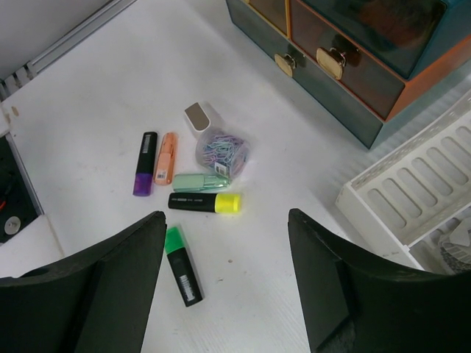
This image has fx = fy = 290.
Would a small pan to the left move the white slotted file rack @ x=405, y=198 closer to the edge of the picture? Yes.
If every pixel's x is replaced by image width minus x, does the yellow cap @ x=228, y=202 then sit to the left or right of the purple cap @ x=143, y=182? Left.
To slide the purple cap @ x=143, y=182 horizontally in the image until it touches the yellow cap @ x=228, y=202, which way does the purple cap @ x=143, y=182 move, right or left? Right.
